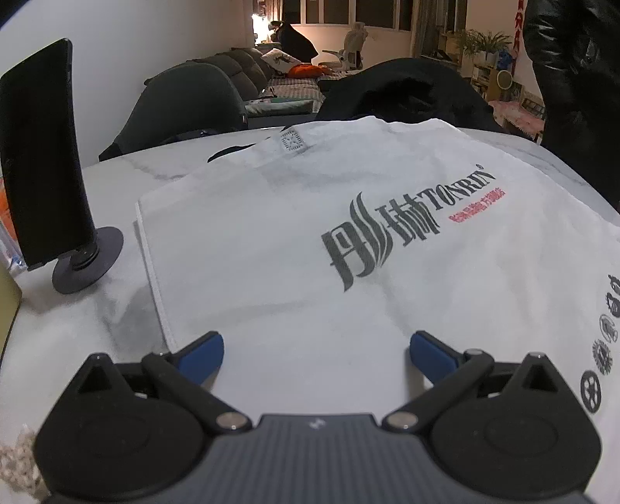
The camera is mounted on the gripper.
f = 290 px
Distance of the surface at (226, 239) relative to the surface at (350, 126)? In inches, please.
approx. 7.9 in
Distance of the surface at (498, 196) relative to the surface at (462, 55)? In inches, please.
approx. 156.0 in
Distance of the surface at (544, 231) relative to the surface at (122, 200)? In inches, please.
approx. 18.5 in
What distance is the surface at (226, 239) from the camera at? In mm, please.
approx. 222 mm
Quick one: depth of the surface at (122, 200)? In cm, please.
approx. 27.6 cm
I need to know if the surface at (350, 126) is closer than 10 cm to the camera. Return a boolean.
false
